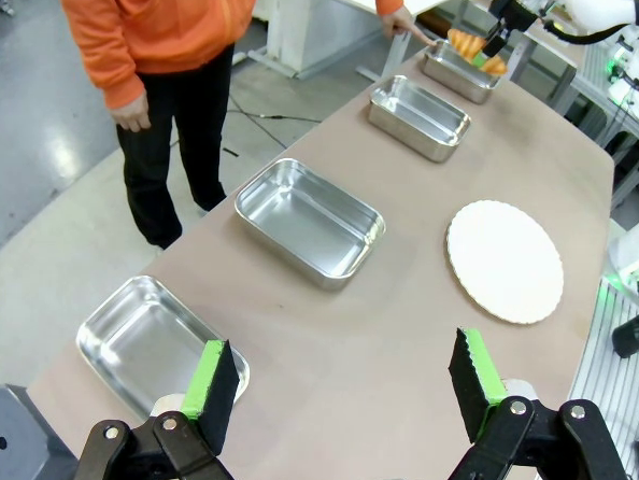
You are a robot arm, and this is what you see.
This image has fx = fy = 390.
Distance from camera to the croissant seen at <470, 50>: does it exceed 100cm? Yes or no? no
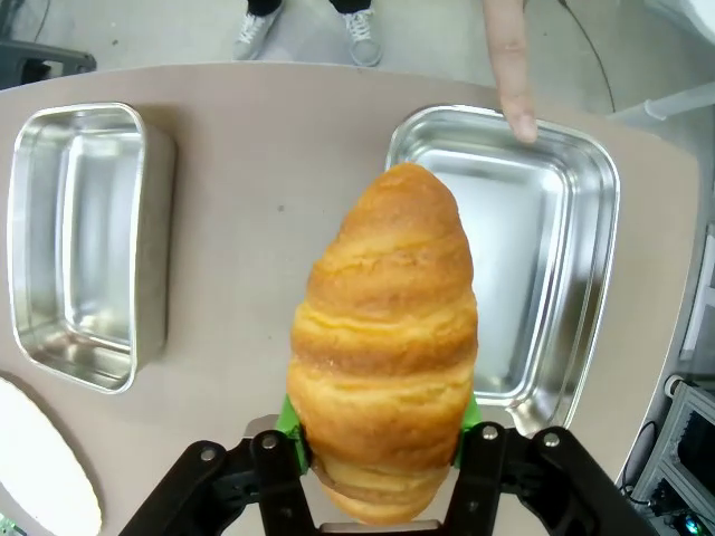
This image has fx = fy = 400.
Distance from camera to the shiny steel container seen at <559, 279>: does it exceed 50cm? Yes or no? no
